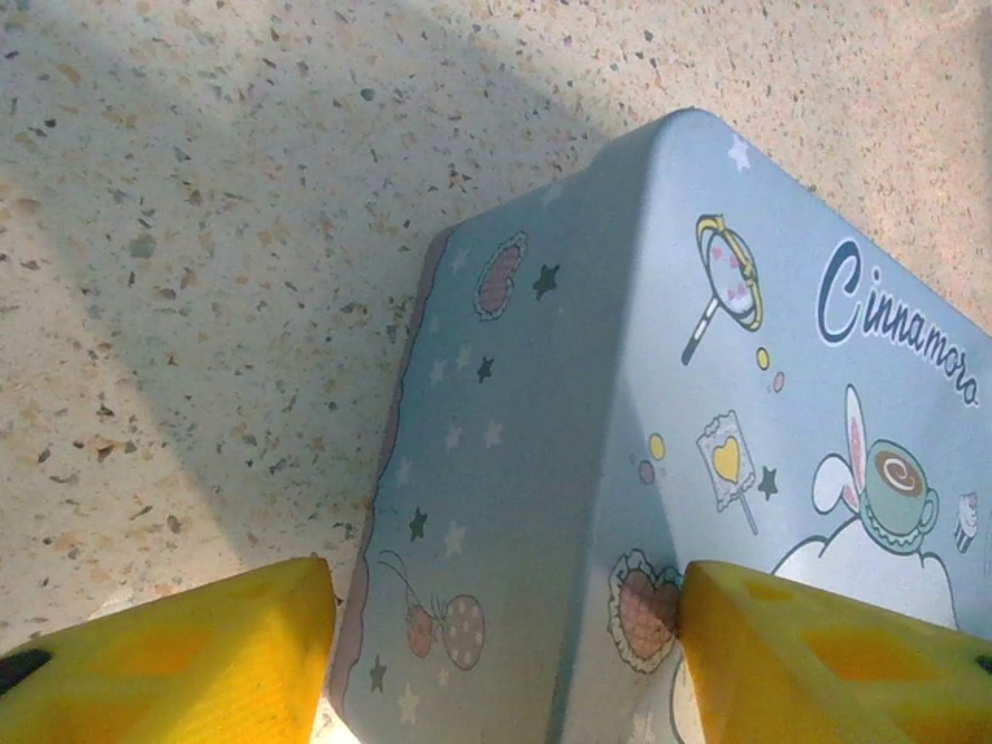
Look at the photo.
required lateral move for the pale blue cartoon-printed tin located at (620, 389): right
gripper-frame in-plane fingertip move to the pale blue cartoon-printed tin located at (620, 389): right: 17 millimeters; up: 31 millimeters
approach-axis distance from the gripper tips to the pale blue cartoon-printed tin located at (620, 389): 9 millimeters
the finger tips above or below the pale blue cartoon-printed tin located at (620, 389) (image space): below
